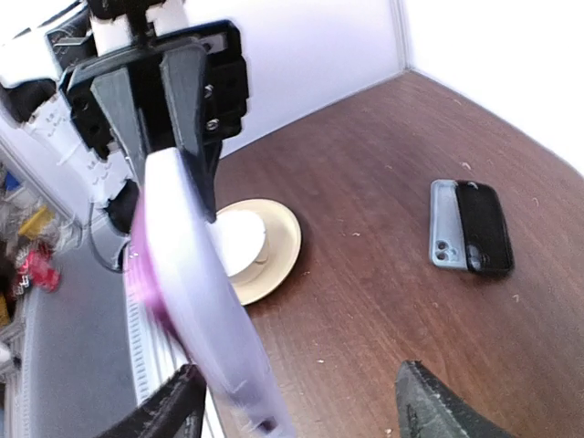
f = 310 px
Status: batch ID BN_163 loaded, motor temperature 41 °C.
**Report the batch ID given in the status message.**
BN_163

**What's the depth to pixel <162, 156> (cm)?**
9.9 centimetres.

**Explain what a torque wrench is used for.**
A torque wrench is used to tighten a bolt or nut to a set amount of torque.

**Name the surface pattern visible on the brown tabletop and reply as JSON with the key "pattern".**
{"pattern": "wood grain"}

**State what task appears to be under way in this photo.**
A robot arm seems to be holding or moving a pale object with its gripper.

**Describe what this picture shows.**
A robot gripper holds a blurry white and pink object near a brown table with a white cup-like item on a cream plate and a pale blue phone beside a black phone-like item.

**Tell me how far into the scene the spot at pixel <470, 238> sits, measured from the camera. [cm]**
37.2 centimetres.

